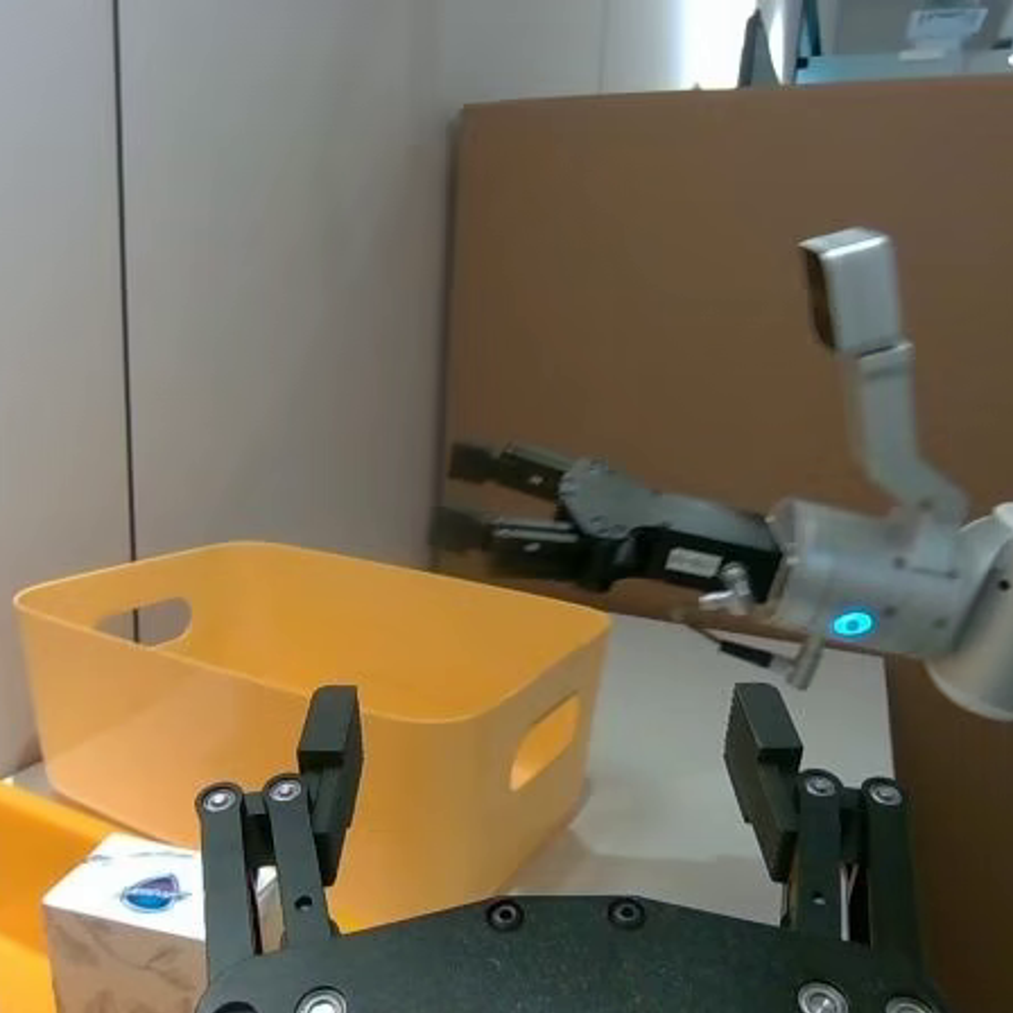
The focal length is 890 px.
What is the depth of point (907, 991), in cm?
12.3
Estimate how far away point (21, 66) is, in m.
0.472
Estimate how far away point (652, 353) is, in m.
0.861
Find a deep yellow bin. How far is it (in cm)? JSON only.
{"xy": [475, 677], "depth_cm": 57.7}
